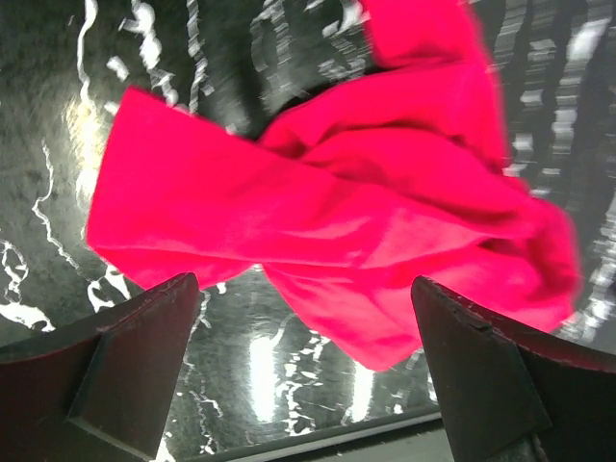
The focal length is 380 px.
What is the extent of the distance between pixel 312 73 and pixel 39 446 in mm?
223

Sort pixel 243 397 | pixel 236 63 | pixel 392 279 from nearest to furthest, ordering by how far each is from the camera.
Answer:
pixel 236 63 → pixel 392 279 → pixel 243 397

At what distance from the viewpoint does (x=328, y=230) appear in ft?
0.730

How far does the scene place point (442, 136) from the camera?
0.240 metres

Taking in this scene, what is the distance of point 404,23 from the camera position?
0.752 ft

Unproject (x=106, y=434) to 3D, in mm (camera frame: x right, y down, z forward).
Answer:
(-44, 44, 81)

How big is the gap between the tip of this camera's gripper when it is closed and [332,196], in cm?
8.6

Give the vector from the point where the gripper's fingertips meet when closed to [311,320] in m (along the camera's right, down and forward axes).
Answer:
(0.003, 0.048, 0.145)

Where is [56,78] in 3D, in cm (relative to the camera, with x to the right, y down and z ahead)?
(-13.5, -8.3, 19.8)

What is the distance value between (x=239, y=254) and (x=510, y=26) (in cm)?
24.3

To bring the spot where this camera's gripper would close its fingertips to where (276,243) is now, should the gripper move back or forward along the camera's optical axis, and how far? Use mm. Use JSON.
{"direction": "forward", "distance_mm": 83}

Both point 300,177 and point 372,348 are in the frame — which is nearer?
point 300,177

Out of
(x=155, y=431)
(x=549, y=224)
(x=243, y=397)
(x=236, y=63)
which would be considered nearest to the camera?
(x=155, y=431)

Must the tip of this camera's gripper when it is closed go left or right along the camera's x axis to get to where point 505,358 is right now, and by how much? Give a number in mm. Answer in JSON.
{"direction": "right", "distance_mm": 43}

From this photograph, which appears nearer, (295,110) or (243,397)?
(295,110)

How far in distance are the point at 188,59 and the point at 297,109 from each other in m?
0.068

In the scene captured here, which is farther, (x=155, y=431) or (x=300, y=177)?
(x=300, y=177)

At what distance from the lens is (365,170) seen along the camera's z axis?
0.231m

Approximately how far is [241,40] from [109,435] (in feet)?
0.674

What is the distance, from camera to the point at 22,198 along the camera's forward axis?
0.216m

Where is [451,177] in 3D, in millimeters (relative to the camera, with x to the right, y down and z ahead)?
(90, -36, 236)

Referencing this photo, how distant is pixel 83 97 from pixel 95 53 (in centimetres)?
2.5

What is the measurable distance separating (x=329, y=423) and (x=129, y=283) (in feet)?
0.795

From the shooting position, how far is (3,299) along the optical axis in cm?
23.6

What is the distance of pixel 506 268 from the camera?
0.255 meters

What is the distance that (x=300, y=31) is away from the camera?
0.222 meters

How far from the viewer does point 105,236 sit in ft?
0.750
